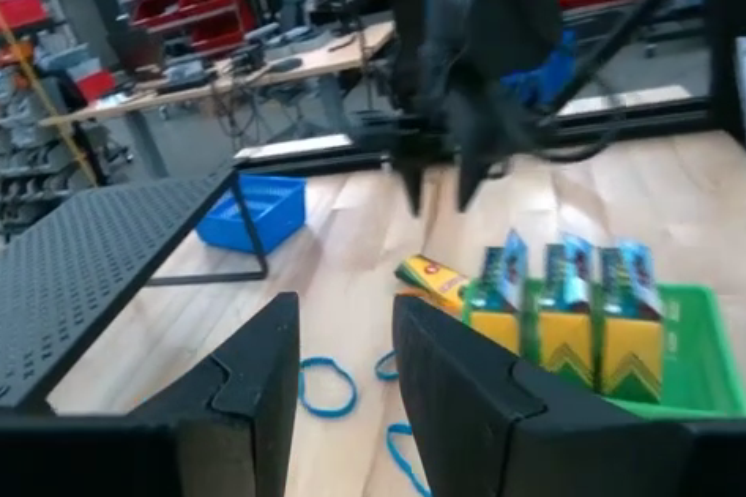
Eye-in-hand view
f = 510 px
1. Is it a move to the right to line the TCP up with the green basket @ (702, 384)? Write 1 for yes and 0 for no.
1
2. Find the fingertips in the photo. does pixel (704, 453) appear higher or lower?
Lower
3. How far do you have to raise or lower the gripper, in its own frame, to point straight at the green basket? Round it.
Down 12 cm
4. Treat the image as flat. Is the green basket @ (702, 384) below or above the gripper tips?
Below
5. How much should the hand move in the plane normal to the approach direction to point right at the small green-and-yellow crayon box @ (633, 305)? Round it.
Right 17 cm, then down 8 cm
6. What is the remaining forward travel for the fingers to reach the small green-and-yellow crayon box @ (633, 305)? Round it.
Roughly 15 cm
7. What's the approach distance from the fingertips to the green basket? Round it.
Roughly 15 cm
